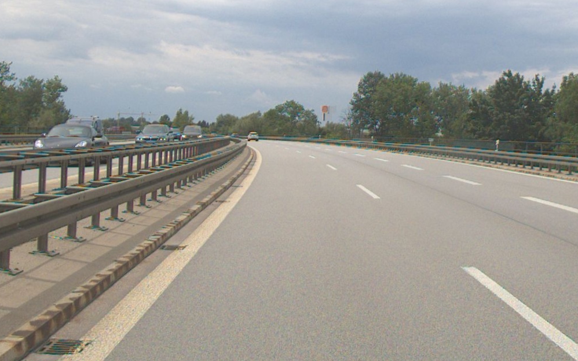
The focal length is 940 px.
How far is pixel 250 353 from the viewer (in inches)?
256

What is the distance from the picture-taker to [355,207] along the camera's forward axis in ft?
62.1

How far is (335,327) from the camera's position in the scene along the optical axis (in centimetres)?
726

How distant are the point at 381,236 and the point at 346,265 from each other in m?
3.17

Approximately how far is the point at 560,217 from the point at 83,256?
975 cm

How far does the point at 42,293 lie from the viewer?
795 centimetres

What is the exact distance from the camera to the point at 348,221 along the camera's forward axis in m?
16.1

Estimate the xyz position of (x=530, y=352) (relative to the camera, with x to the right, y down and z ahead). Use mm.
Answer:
(1666, 1126, 6430)

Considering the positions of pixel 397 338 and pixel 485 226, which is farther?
pixel 485 226

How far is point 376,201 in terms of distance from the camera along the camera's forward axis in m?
20.8

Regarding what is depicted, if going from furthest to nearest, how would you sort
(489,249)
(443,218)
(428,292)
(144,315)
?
(443,218) → (489,249) → (428,292) → (144,315)

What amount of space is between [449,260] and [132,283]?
383 cm

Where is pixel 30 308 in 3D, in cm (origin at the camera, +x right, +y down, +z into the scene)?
(-199, 94, 739)

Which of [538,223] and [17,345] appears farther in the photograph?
[538,223]

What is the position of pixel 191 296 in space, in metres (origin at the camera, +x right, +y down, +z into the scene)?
(-0.89, 1.01, 8.68)

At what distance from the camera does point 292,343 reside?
6.76 m

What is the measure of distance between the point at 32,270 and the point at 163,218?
6077 millimetres

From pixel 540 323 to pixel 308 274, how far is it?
320 centimetres

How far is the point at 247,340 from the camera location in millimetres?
6778

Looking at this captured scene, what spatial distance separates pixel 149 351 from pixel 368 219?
1008cm

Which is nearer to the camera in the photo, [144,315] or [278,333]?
[278,333]

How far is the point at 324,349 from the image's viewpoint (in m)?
6.54

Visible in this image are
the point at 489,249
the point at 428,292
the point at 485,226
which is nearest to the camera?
the point at 428,292
